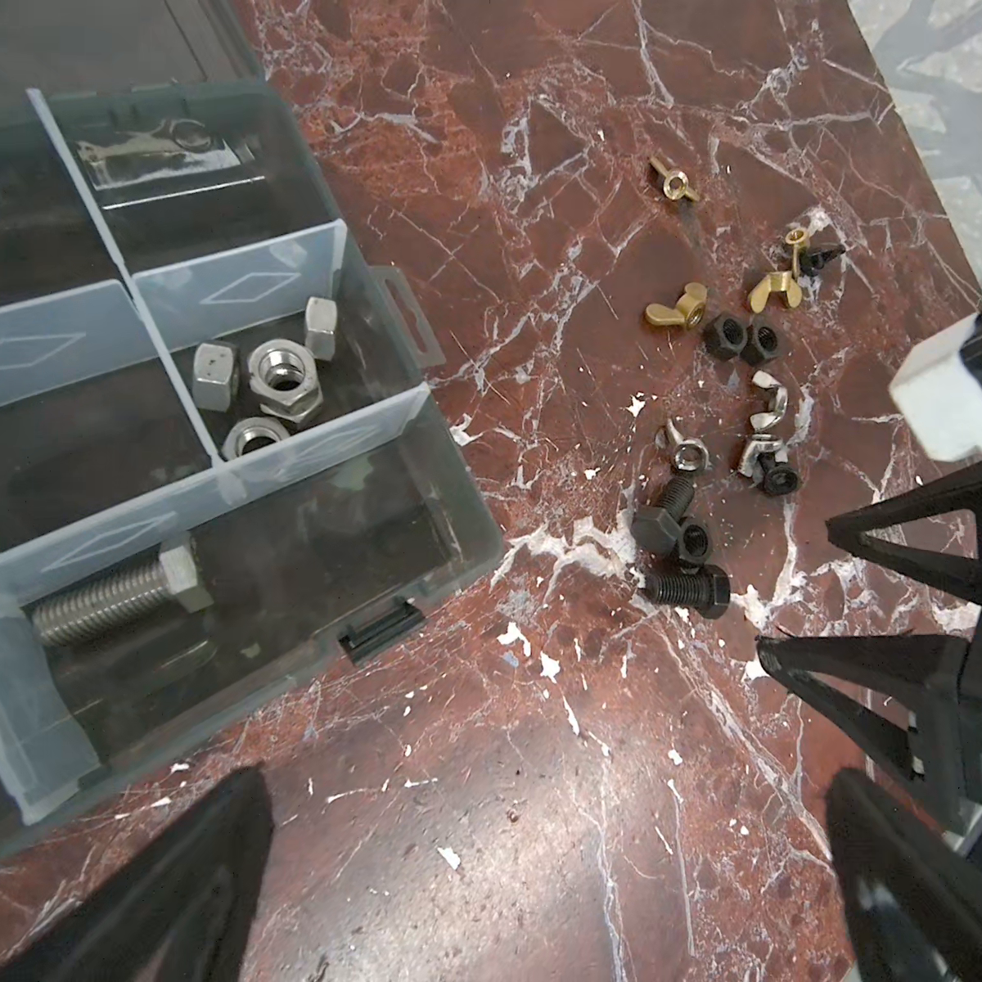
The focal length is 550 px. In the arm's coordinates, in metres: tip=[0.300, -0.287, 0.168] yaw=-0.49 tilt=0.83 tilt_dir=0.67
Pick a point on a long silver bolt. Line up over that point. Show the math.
Long silver bolt: at (113, 596)
Where the gripper would land: (398, 717)
Offset right in the image ≈ -0.100 m
Offset up in the image ≈ 0.042 m
Image right, in the arm's axes = (cos(yaw), sin(yaw)) = (cos(-0.49), sin(-0.49)) = (0.882, -0.471)
Image up, in the arm's axes = (-sin(yaw), cos(yaw)) = (0.471, 0.882)
Move = offset right × image right + offset up × image up = -0.100 × (0.882, -0.471) + 0.042 × (0.471, 0.882) = (-0.068, 0.084) m
New position = tip + move = (0.300, -0.287) + (-0.068, 0.084) = (0.232, -0.203) m
Distance to move = √((-0.068)² + 0.084²) = 0.108 m
Lined up before the move (within 0.02 m)? 0.108 ≥ 0.02, so no
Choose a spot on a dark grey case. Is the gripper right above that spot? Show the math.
Dark grey case: at (443, 517)
Where the gripper would land: (398, 717)
Offset right in the image ≈ 0.014 m
Offset up in the image ≈ 0.081 m
Image right, in the arm's axes = (cos(yaw), sin(yaw)) = (cos(-0.49), sin(-0.49)) = (0.882, -0.471)
Image up, in the arm's axes = (-sin(yaw), cos(yaw)) = (0.471, 0.882)
Move = offset right × image right + offset up × image up = 0.014 × (0.882, -0.471) + 0.081 × (0.471, 0.882) = (0.050, 0.065) m
New position = tip + move = (0.300, -0.287) + (0.050, 0.065) = (0.350, -0.222) m
Distance to move = √(0.050² + 0.065²) = 0.082 m
Lined up (within 0.02 m)? 0.082 ≥ 0.02, so no
